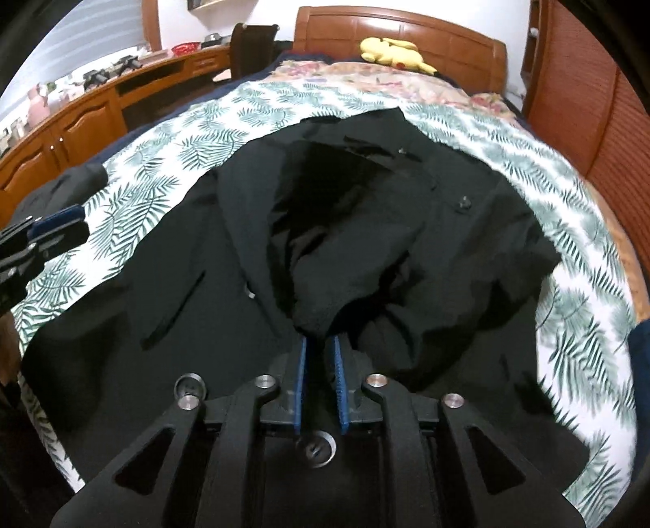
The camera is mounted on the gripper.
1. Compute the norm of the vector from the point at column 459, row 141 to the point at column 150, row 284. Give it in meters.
They're about 0.618 m apart.
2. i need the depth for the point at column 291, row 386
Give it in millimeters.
Depth: 79 mm.
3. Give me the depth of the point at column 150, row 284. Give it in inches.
Close to 7.6 in.
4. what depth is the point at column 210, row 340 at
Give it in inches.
Estimated at 6.5 in.
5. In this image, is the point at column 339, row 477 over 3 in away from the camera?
Yes.
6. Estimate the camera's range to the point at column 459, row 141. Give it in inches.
That's 17.5 in.
